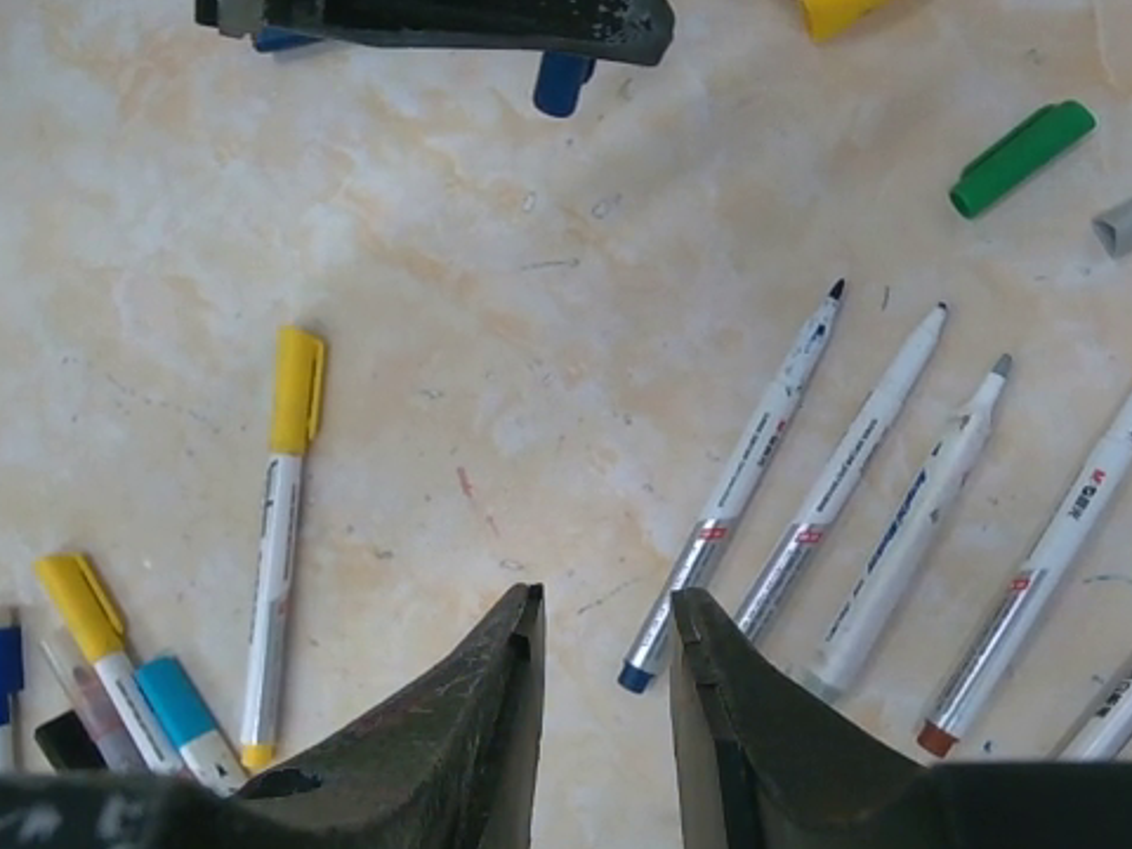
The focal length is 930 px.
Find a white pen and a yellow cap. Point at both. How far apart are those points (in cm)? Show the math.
White pen: at (647, 656), depth ≈ 27.1 cm
Yellow cap: at (71, 583), depth ≈ 30.8 cm
Offset in the image plane ≈ 19.4 cm
Depth offset = 30.8 − 27.1 = 3.7 cm
Straight-line distance = √(offset in the image plane² + depth offset²) = √(19.4² + 3.7²) = 19.7 cm
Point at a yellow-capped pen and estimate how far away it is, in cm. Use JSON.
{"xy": [300, 350], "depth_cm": 29.8}
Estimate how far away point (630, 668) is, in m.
0.272
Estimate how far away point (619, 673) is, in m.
0.281
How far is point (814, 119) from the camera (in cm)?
28.2
